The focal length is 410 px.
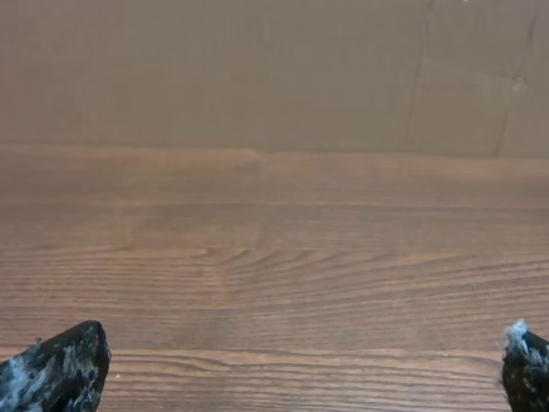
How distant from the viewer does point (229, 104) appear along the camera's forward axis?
0.60 metres

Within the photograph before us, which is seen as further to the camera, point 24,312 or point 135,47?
point 135,47

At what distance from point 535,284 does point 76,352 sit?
38.9 centimetres

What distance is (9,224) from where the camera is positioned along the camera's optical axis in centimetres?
45.8

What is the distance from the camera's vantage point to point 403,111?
0.58 m

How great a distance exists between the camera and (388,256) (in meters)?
0.40

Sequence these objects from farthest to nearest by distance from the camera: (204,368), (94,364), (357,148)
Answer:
(357,148) > (204,368) > (94,364)

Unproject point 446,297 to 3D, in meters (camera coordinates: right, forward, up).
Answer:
(0.150, 0.344, -0.079)

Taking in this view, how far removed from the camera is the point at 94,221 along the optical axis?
460mm

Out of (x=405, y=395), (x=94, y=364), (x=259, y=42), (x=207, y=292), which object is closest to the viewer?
(x=94, y=364)

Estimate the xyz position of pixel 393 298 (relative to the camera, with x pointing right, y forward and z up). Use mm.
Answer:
(103, 345, -80)

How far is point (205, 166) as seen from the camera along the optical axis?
1.892ft

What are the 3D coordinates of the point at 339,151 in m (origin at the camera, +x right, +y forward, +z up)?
(0.101, 0.618, 0.084)

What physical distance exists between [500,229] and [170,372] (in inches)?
14.34

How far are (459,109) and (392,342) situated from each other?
410 mm

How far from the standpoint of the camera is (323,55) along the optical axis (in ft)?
1.82

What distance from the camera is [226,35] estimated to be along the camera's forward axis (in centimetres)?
55.0

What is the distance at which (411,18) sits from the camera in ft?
1.71

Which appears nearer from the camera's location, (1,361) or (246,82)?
(1,361)

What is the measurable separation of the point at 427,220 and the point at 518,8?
0.32 metres

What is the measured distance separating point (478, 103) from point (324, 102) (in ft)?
0.74

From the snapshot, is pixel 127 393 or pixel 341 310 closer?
pixel 127 393

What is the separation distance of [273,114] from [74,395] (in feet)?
1.78
